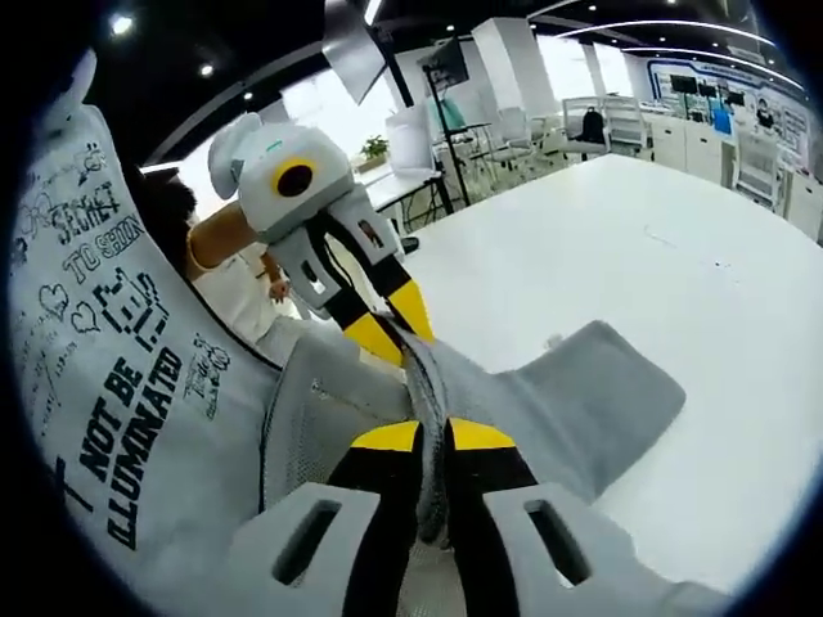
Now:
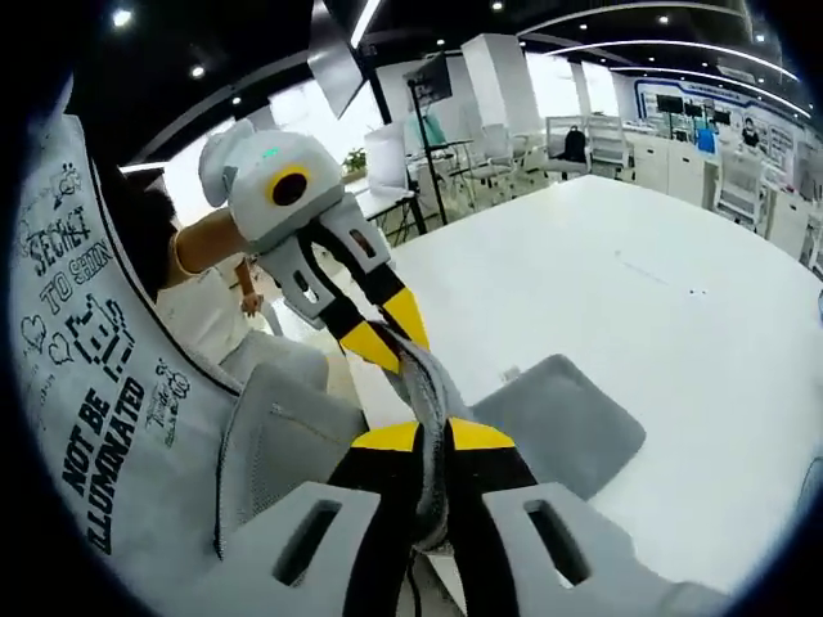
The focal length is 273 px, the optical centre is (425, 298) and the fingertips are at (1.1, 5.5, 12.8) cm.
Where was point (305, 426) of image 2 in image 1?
[348, 402]
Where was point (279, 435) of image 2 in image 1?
[324, 410]
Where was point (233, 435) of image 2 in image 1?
[277, 409]
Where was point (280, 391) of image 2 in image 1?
[322, 366]
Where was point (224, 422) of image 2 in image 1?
[267, 395]
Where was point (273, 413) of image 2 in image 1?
[315, 388]
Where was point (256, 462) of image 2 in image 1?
[301, 438]
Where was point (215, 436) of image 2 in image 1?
[257, 409]
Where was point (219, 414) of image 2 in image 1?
[260, 388]
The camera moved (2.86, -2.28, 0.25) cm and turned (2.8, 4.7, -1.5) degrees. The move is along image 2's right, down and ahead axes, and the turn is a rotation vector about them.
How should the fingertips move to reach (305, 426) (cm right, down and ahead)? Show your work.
In image 1: (348, 402)
Lens distortion: too large to triangulate
Estimated depth ≈ 27.6 cm
Right of the camera ≈ -14.3 cm
Down from the camera ≈ 15.2 cm
Offset = (right, down, depth) - fingertips = (-14.3, 15.2, 27.6) - (1.1, 5.5, 12.8) = (-15.4, 9.7, 14.8) cm
If I closed now, would that point be between the fingertips? no
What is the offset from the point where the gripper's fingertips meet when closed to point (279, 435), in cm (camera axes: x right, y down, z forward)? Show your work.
In image 1: (324, 410)
Lens distortion: too large to triangulate
Estimated depth ≈ 23.8 cm
Right of the camera ≈ -15.9 cm
Down from the camera ≈ 14.9 cm
Offset = (right, down, depth) - fingertips = (-15.9, 14.9, 23.8) - (1.1, 5.5, 12.8) = (-17.0, 9.4, 11.0) cm
If I closed now, would that point be between the fingertips? no
